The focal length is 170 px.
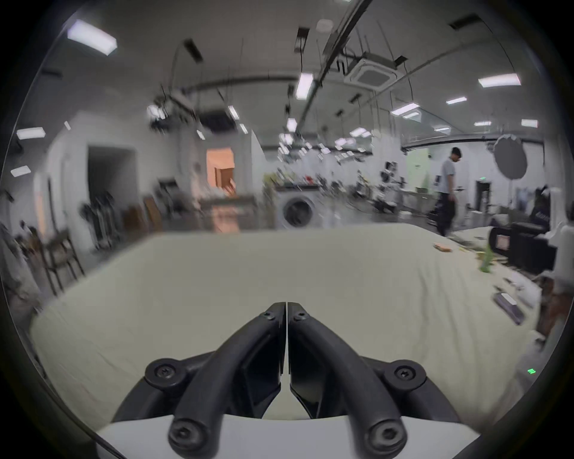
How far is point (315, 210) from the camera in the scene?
2.160 metres

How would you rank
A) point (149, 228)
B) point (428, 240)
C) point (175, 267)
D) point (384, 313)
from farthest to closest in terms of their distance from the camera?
point (149, 228)
point (428, 240)
point (175, 267)
point (384, 313)

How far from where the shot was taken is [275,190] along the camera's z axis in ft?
6.764

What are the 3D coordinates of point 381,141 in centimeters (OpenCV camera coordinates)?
(392.4, -368.9, 572.3)

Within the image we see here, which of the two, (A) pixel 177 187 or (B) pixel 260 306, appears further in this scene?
(A) pixel 177 187

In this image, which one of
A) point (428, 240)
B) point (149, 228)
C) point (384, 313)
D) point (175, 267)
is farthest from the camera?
point (149, 228)

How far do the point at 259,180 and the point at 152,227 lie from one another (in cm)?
486.7

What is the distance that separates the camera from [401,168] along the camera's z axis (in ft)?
19.449

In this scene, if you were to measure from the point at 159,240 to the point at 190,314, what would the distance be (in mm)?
884

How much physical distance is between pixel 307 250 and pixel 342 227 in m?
0.453

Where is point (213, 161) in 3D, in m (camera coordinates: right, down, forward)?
(-3.140, -2.923, 6.375)

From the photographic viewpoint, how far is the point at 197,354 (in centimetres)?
24.3

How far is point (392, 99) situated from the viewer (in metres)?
5.181

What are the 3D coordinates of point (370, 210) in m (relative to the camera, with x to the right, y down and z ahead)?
(2.835, -0.665, 5.307)

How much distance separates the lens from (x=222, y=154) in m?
6.315

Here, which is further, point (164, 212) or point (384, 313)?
point (164, 212)

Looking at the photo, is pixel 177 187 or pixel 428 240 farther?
pixel 177 187

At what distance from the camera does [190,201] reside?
582.3 centimetres

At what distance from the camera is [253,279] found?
525mm

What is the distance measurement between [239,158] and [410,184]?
639.2cm

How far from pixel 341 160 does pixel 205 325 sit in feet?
28.626

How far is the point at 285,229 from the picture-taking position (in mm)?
2201

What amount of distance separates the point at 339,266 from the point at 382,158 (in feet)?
23.672
